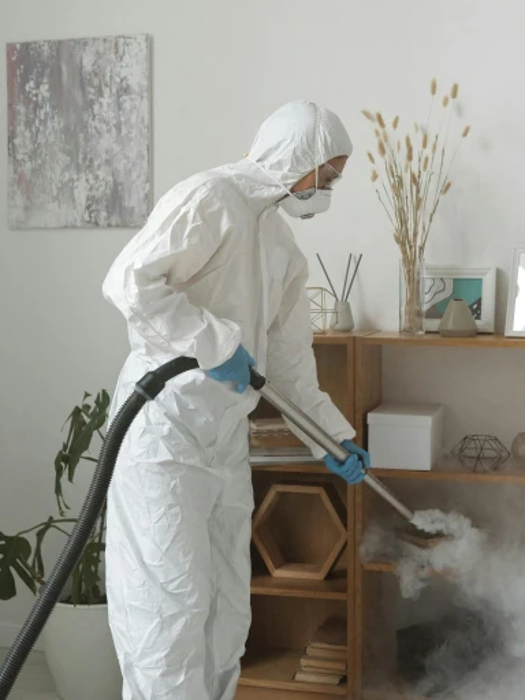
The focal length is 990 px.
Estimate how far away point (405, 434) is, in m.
2.568
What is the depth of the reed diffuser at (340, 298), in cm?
272.1
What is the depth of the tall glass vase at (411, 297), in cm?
264.8
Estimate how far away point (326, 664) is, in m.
2.648
